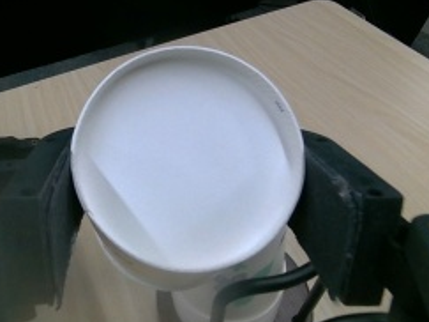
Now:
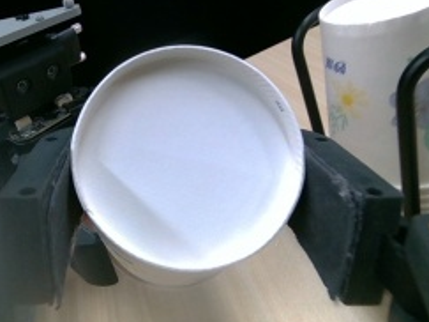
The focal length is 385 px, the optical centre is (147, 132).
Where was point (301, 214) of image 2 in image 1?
on the gripper
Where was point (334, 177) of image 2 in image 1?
on the gripper
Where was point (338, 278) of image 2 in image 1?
on the gripper
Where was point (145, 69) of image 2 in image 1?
moved
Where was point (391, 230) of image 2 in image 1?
on the gripper
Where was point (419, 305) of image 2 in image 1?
on the gripper
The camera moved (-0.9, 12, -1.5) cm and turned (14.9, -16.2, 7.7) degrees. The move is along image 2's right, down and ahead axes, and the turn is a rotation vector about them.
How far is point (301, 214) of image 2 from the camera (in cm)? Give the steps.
Match in image 1: it moves with the camera, so can't triangulate
Depth by eye ≈ 8.8 cm
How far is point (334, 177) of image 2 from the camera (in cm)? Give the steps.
Match in image 1: it moves with the camera, so can't triangulate
Depth by eye ≈ 7.6 cm
